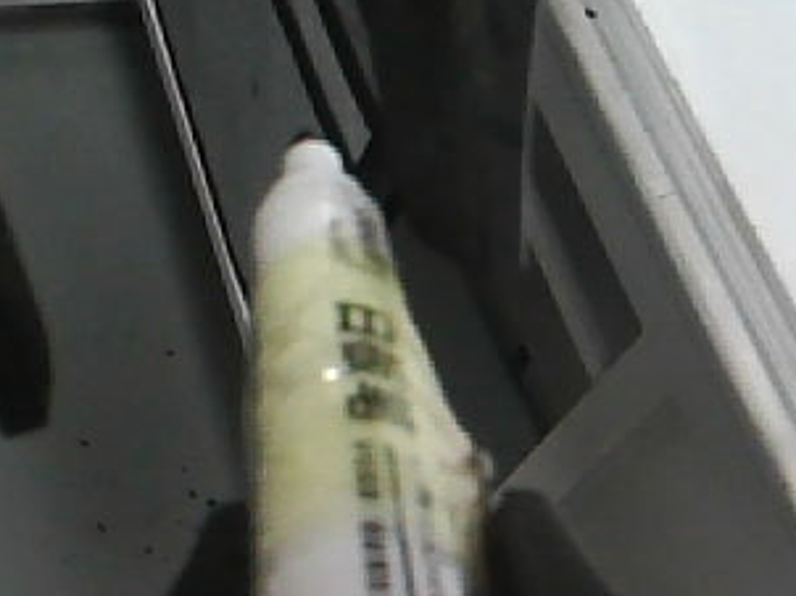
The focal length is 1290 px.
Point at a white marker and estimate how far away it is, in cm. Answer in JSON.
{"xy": [367, 483], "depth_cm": 9.6}
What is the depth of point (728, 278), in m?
0.287
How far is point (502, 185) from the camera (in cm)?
13.9
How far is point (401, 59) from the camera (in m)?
0.136
